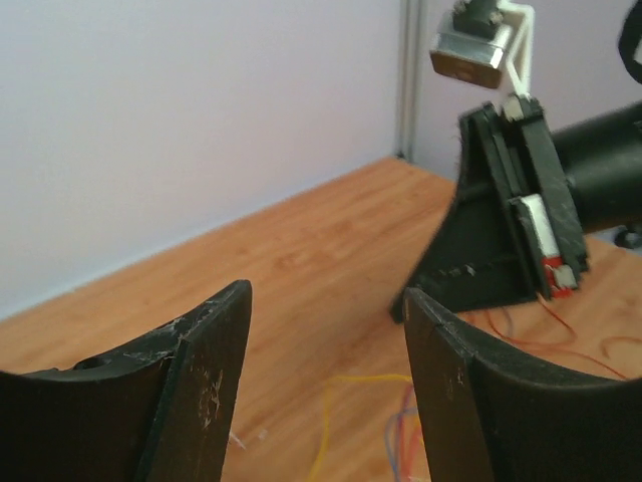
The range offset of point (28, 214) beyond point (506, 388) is 428 mm.
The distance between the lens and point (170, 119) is 552 mm.
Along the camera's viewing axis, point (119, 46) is 478 mm out.
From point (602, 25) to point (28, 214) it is 791 mm.
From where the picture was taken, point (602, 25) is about 519 mm away.
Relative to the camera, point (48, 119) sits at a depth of 464 mm.
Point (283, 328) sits 461 mm from the camera.
